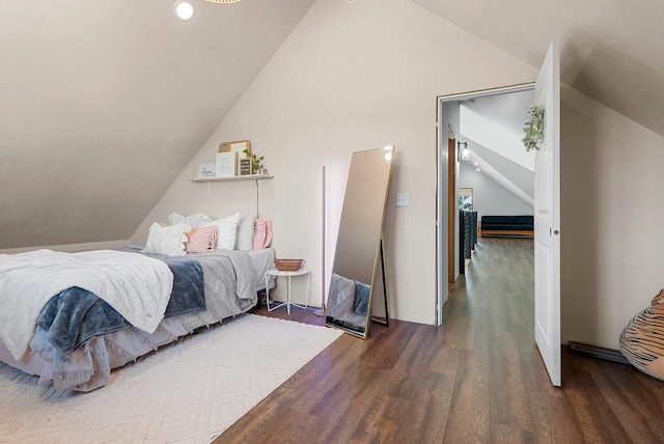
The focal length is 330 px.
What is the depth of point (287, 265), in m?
3.385
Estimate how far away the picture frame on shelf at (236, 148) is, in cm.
390.0
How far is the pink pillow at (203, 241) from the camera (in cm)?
344.8
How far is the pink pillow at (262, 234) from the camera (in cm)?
374.0
